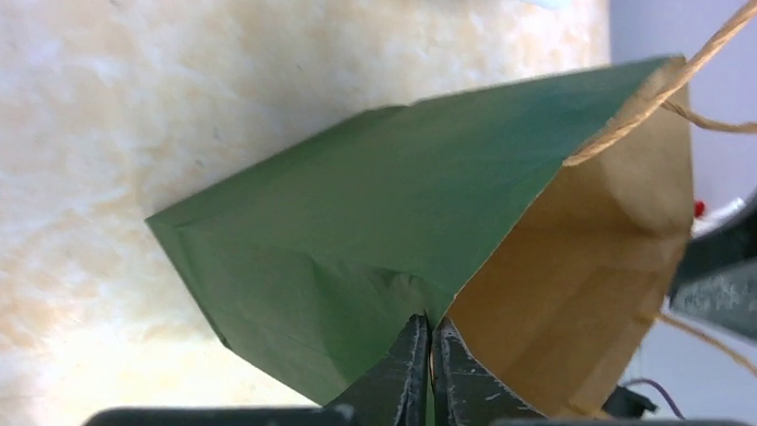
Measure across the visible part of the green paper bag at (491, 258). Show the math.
Real size: about 33.4 cm
Endpoints: (199, 306), (689, 226)
Size in pixels = sqrt((689 - 199)^2 + (306 - 226)^2) = 496 px
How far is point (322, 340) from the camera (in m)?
0.207
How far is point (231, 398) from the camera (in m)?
0.379
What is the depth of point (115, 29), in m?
0.305
